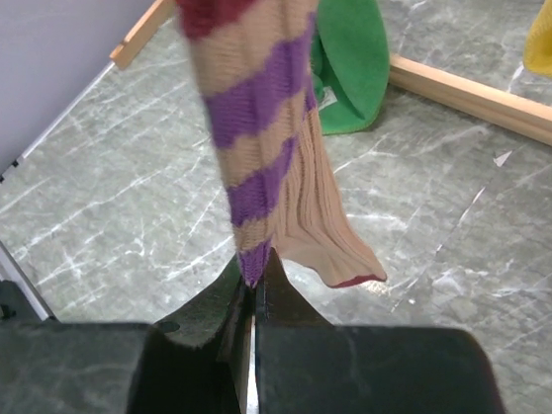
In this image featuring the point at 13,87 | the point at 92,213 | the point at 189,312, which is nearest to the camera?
the point at 189,312

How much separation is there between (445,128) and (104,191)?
15.87 inches

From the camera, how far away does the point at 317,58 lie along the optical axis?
16.49 inches

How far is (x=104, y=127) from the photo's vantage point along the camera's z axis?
1.721ft

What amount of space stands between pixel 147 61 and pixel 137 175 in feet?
0.60

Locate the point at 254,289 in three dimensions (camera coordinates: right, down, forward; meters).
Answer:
(-0.006, 0.022, 0.103)

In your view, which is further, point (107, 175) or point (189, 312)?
point (107, 175)

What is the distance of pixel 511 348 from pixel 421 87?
25.8cm

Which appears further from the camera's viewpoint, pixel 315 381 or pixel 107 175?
pixel 107 175

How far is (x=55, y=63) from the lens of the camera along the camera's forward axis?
21.67 inches

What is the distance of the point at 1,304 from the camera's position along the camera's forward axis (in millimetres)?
444

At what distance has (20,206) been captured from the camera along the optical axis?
1.679 ft

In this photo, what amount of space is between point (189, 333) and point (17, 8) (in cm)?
58.8

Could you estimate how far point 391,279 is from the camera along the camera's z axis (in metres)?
0.36

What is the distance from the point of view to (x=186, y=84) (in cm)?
51.5

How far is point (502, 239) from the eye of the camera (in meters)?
0.35

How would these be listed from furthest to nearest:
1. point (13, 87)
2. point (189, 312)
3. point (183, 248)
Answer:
point (13, 87) > point (183, 248) > point (189, 312)

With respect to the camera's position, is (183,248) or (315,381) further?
(183,248)

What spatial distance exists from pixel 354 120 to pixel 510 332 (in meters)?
0.25

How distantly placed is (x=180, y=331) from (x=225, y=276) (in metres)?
0.04

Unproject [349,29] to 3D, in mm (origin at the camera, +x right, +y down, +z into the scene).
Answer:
(69, -168, 366)

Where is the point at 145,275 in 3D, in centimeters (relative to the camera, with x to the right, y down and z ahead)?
(-14.3, 7.5, 42.5)

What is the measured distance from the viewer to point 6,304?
0.44m
